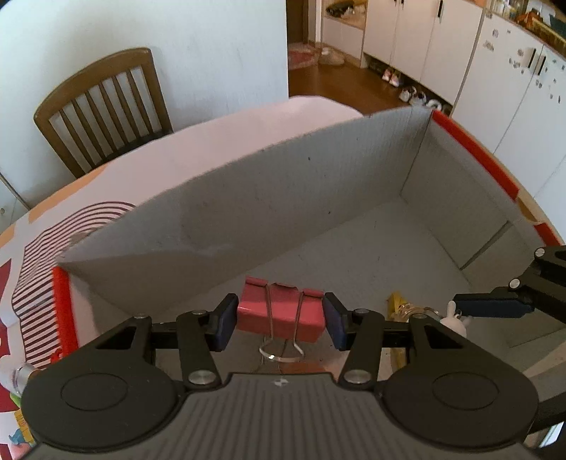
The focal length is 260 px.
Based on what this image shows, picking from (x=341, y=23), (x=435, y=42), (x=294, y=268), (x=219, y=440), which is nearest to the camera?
(x=219, y=440)

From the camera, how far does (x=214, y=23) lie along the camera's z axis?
67.7cm

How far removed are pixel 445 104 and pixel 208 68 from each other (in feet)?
5.352

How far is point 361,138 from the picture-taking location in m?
0.163

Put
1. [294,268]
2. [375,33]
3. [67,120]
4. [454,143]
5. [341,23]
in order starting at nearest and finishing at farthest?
[454,143], [294,268], [67,120], [375,33], [341,23]

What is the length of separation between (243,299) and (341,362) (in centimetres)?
9.3

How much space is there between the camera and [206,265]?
0.599 ft

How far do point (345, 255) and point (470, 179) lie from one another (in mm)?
122

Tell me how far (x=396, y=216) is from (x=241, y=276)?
0.154 m

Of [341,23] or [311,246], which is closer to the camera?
[311,246]

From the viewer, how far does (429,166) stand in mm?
194

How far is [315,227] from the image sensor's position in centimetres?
21.8

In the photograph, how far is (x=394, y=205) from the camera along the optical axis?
24.4cm

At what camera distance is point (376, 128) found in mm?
162

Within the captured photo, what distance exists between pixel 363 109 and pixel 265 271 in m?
1.817

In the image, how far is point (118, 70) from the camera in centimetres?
61.9

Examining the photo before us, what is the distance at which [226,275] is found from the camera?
20.6cm

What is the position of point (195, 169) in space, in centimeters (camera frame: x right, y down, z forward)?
(-9.5, -7.5, 28.1)

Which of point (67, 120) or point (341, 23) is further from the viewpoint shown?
point (341, 23)

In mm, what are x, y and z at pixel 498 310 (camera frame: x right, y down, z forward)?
(124, 42, 108)

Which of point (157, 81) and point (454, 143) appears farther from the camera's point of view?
point (157, 81)

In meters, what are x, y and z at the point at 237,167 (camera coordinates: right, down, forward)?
(-0.023, -0.036, 0.136)

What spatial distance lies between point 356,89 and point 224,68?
1.356m
